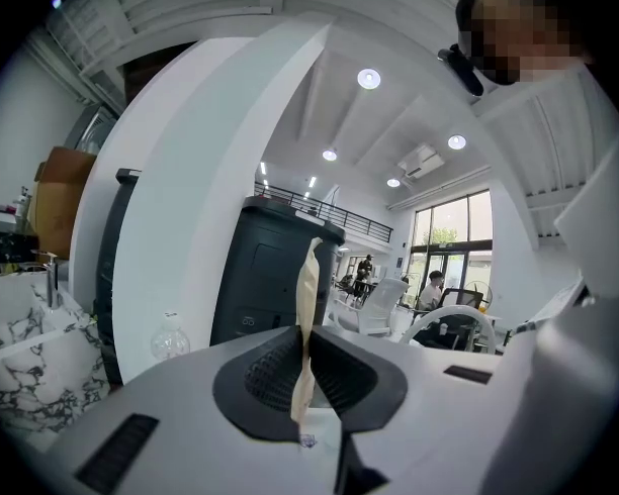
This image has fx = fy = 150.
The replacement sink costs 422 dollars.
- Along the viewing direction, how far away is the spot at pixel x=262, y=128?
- About 0.39 meters.
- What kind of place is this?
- It looks like a bright, high-ceilinged office or workshop with large windows and a railed upper level.
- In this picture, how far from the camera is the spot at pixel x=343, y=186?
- Maybe 6.13 meters.
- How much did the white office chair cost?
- Can't tell from the photo
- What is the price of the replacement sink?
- 422 dollars
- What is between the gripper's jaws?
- A thin, pale beige strip
